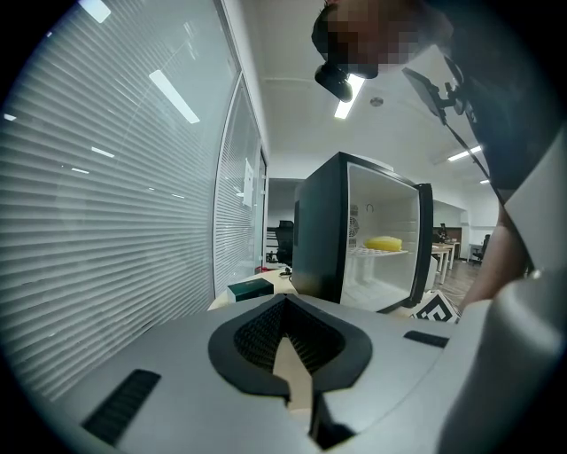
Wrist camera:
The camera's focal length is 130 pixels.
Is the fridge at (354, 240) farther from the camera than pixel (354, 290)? Yes.
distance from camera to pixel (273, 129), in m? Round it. 2.71 m.
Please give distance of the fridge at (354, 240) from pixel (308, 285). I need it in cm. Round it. 29 cm.
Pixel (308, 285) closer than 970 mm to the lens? Yes.
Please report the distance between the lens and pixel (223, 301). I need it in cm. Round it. 46 cm.
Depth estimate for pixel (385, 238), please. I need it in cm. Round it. 44 cm.
